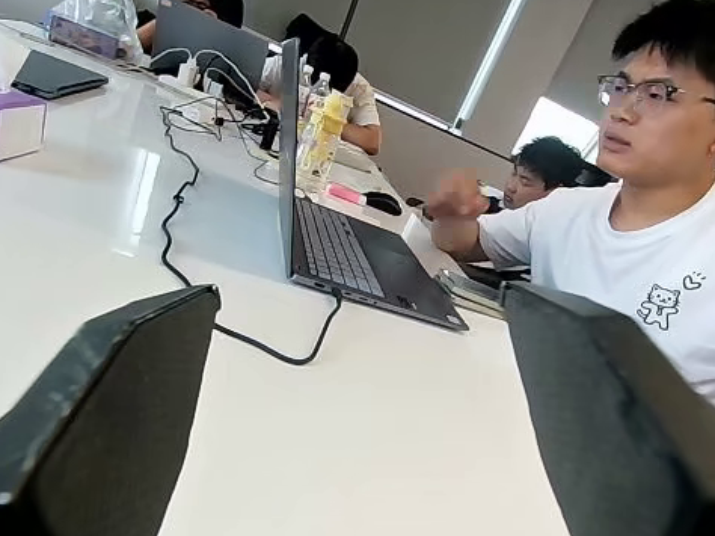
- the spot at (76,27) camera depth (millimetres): 1305
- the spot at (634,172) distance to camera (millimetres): 653
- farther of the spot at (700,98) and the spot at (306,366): spot at (700,98)
